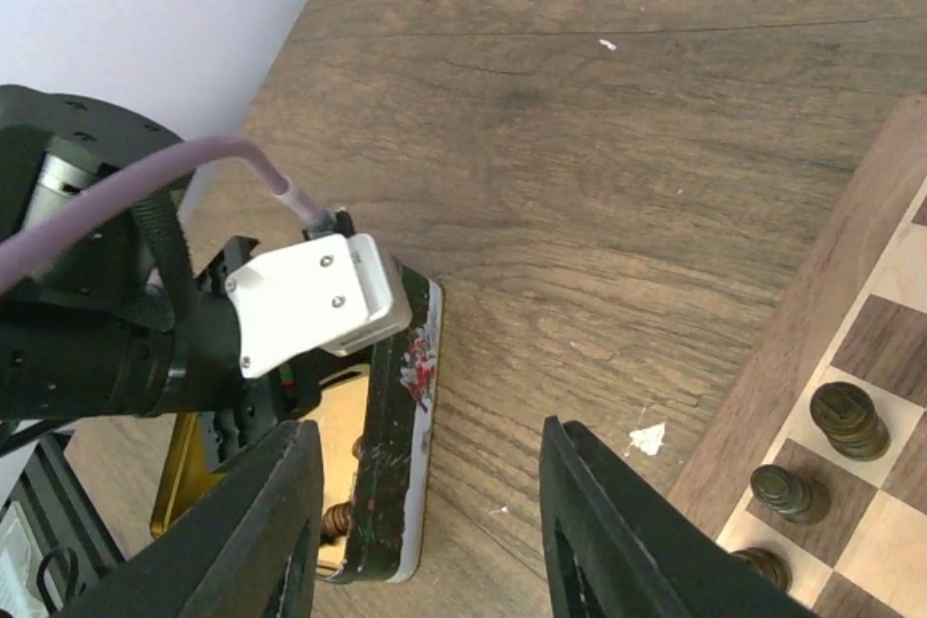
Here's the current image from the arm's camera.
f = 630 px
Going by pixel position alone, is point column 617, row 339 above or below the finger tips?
above
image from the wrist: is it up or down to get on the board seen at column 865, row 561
down
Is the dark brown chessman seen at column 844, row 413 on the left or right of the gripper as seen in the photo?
right
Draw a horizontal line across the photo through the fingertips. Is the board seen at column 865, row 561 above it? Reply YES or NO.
NO
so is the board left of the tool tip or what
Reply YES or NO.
NO
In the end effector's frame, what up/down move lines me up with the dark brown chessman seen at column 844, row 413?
0.051 m down
